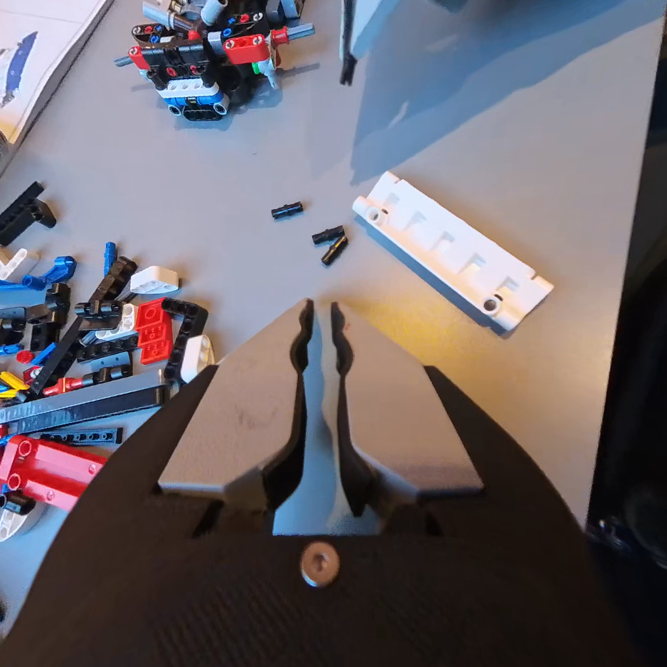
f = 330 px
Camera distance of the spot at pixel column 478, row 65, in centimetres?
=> 17.1
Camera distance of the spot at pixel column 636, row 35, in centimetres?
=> 15.7
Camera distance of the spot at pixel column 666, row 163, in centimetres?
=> 22.5
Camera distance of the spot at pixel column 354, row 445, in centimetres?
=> 7.2
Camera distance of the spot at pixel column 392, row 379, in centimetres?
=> 9.1
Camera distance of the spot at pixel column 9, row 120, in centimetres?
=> 23.4
